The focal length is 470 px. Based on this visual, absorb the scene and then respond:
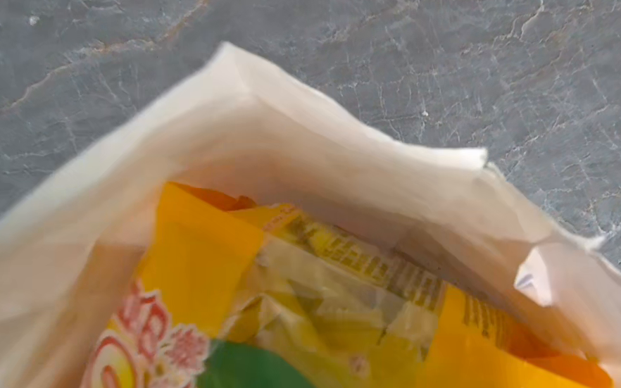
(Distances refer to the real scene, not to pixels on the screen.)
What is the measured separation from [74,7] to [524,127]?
363 mm

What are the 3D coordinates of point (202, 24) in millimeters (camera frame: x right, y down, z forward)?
(-80, -125, 387)

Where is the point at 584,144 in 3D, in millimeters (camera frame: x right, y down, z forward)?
(229, -38, 361)

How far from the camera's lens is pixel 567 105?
36.9cm

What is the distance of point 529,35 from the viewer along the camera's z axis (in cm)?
38.3

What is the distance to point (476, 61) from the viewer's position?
0.378 meters

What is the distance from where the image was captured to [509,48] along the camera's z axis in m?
0.380

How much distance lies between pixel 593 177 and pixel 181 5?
355 mm

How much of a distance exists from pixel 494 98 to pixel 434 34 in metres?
0.071

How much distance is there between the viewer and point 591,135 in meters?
0.362

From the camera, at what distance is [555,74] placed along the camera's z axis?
0.375 metres

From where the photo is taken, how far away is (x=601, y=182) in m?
0.354

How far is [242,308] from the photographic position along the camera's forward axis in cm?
13.0

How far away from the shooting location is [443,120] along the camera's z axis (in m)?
0.367

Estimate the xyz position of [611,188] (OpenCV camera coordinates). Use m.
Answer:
(0.248, -0.004, 0.353)
